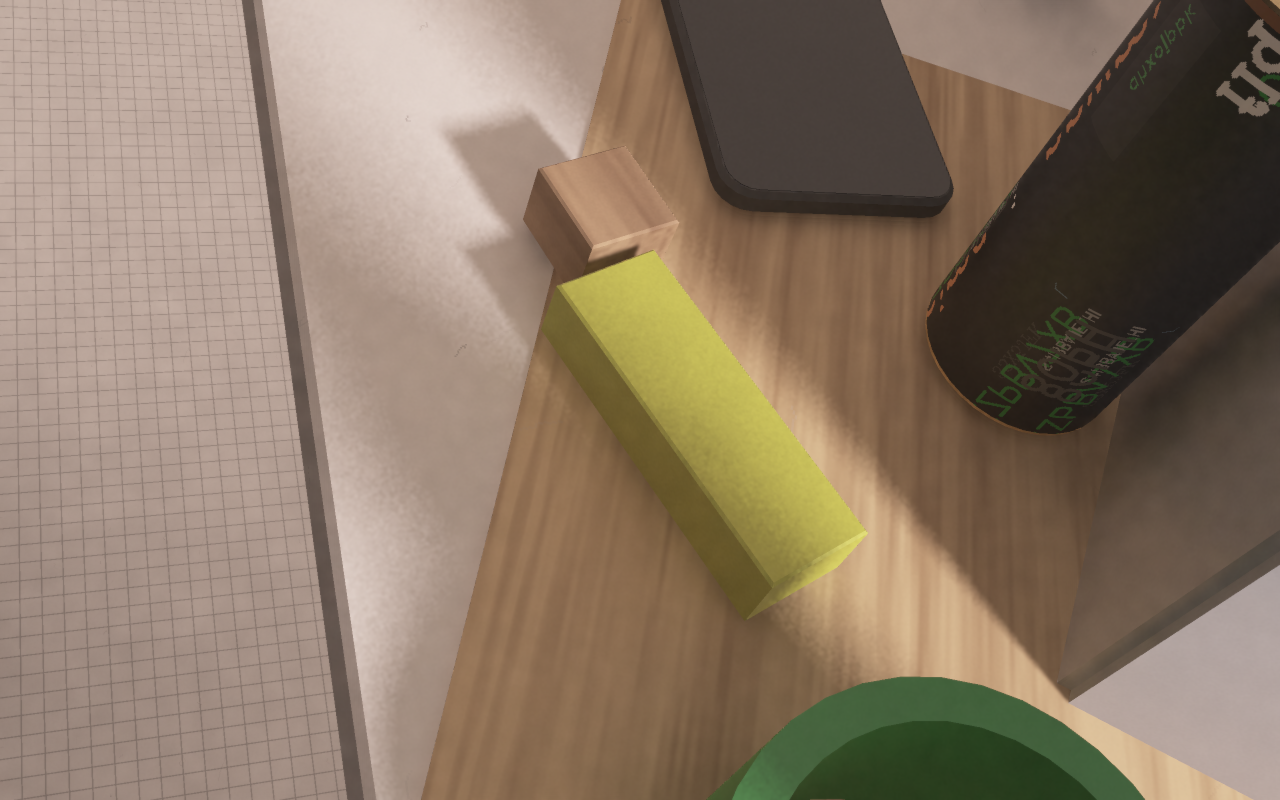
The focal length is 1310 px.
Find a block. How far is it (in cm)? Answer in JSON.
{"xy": [700, 432], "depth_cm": 28.7}
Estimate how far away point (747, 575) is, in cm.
27.7
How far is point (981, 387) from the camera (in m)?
0.327
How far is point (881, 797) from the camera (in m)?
0.267
